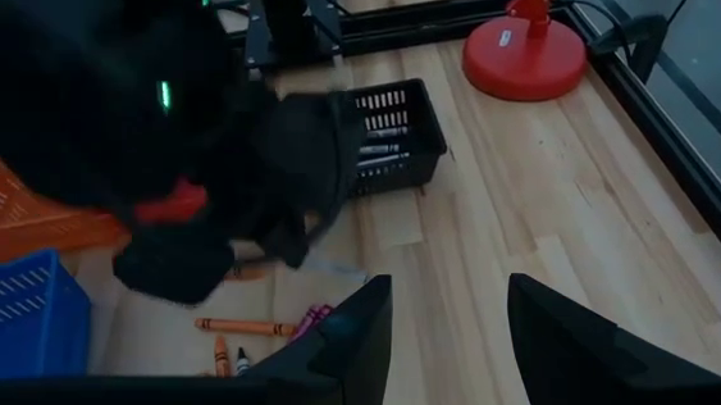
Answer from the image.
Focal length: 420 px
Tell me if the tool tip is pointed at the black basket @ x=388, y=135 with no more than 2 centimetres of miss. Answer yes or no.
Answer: No
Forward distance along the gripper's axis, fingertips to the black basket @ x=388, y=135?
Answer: 35.8 centimetres
